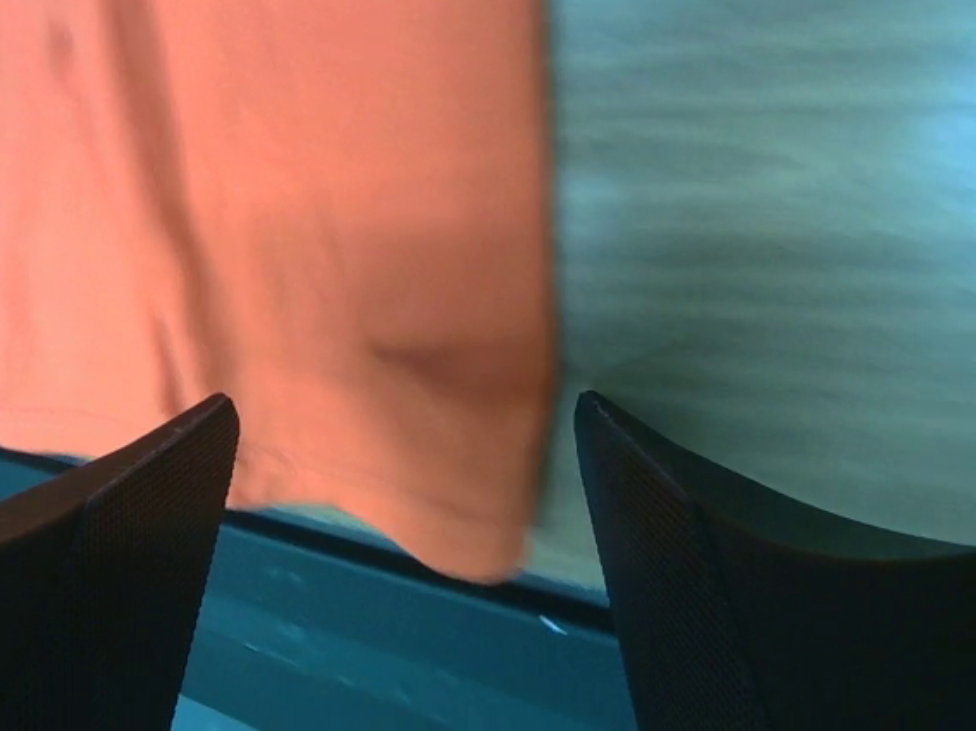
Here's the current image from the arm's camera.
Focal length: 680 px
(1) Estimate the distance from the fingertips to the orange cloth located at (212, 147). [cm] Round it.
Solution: about 8 centimeters
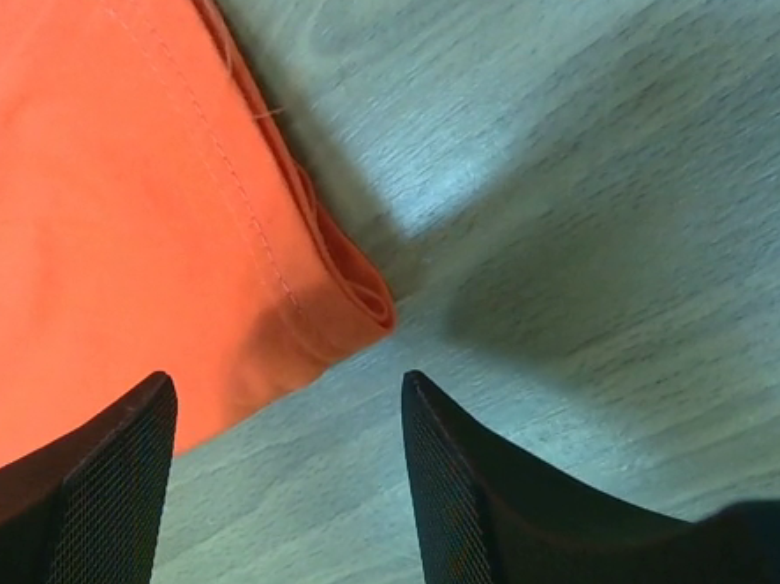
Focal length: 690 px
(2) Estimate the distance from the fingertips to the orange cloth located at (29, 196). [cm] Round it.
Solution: about 12 centimeters
